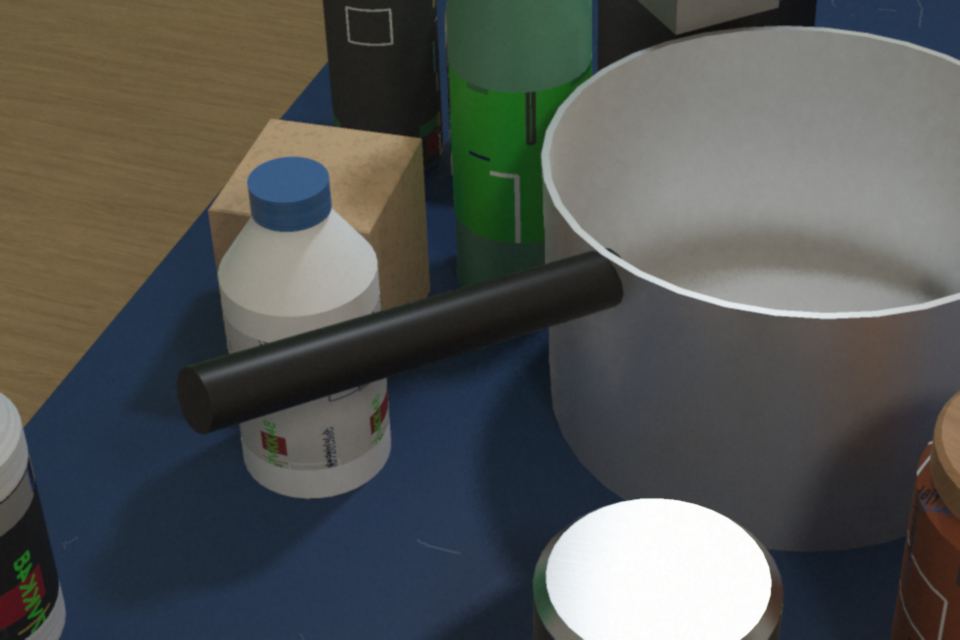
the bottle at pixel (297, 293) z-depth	69.0cm
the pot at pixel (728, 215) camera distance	85.3cm
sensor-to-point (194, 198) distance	215.4cm
